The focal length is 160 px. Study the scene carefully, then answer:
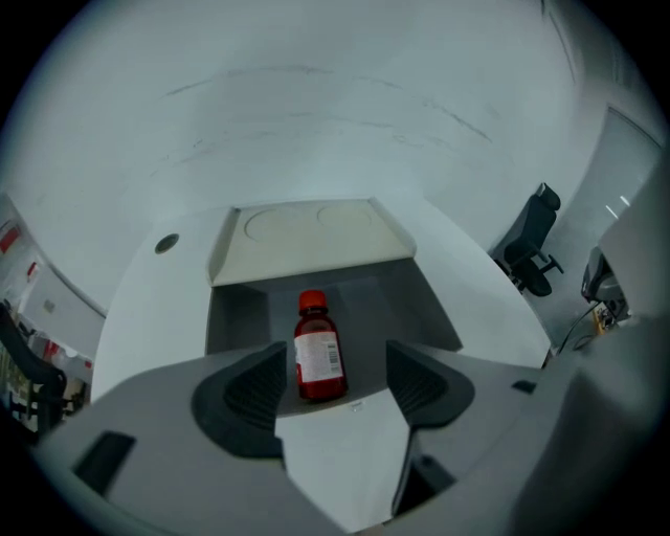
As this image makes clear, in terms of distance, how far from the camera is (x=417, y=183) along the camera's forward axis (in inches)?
18.46

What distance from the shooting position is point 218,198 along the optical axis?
0.322 m

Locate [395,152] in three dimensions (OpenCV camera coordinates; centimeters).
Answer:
(16.0, -32.1, 36.9)

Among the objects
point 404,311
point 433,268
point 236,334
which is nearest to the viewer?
point 236,334

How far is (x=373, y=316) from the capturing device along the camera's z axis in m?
0.195

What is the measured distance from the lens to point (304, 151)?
1.031ft

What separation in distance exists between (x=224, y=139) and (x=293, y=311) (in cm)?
37.7

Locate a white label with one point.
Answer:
(317, 356)

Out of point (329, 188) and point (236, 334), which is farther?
point (329, 188)

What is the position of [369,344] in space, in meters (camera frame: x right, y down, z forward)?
(0.036, 0.091, 0.171)

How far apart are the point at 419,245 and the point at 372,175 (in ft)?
0.824

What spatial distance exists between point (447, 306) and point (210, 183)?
0.545 m

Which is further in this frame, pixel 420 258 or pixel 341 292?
pixel 420 258

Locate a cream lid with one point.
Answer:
[312, 241]

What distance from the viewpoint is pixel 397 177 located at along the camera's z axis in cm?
43.4

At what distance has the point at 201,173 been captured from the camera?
0.866ft

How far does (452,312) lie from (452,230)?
28.7 cm

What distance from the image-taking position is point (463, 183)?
0.513 metres

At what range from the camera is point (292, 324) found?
177 mm
